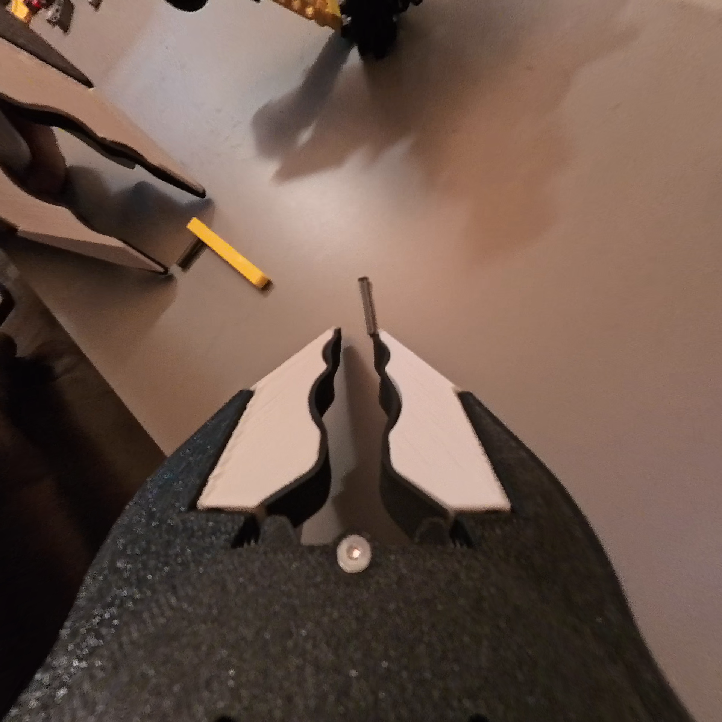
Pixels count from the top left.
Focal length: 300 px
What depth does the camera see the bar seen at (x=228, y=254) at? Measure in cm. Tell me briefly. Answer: About 18.1 cm.
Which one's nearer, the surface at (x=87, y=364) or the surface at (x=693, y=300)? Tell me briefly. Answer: The surface at (x=693, y=300), I think.
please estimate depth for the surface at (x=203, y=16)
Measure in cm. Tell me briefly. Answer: Somewhere near 23.1 cm.
